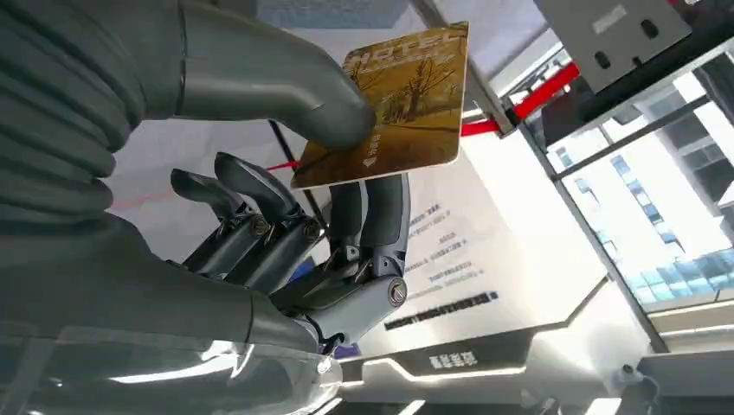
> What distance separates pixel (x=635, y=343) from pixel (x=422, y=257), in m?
1.567 m
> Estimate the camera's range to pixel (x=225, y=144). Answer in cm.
230.1 cm
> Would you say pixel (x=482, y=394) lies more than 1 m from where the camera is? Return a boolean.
true
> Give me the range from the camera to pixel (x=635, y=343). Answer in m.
2.553 m
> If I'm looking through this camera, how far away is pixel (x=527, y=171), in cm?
278.8 cm
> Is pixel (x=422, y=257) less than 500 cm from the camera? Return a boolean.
true
